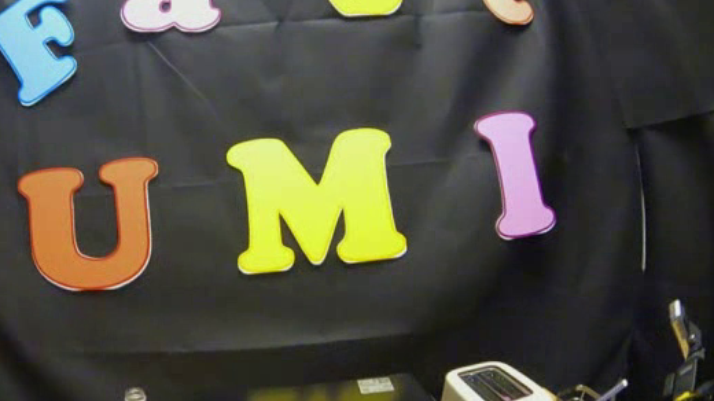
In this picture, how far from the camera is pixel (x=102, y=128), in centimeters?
The camera is 78.3 centimeters from pixel (x=102, y=128).
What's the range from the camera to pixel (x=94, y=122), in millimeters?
Looks like 779 millimeters.
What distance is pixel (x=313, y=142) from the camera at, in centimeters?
Maybe 89.1 centimeters.
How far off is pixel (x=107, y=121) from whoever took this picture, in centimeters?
Its depth is about 78.8 centimeters.
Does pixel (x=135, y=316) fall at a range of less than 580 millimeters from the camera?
no
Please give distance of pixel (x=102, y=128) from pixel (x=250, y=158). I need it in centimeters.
About 32.3 centimeters.
